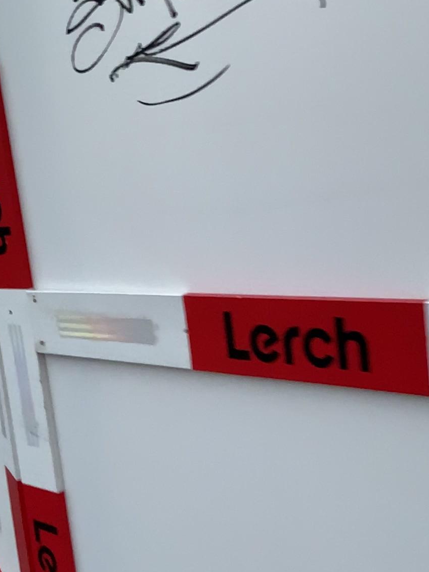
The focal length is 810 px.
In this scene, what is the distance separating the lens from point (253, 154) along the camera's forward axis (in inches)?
53.7

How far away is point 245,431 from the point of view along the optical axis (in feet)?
4.94

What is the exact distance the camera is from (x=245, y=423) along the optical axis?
4.92 feet

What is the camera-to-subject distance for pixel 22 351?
1916mm

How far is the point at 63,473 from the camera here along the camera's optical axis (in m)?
1.92

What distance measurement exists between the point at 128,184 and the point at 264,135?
0.35m

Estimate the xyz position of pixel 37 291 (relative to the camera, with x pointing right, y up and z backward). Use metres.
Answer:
(-0.40, -0.01, -1.82)

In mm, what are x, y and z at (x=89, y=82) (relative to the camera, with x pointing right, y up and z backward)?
(-247, 405, -1599)

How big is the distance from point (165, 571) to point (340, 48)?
1.15 meters

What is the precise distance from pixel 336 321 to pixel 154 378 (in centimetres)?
50

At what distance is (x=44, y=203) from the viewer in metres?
1.77

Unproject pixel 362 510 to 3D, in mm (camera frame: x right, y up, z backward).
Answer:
(251, -379, -1357)

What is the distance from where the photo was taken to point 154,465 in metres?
1.70

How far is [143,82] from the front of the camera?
150 cm

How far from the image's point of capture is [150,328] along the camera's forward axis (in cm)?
161
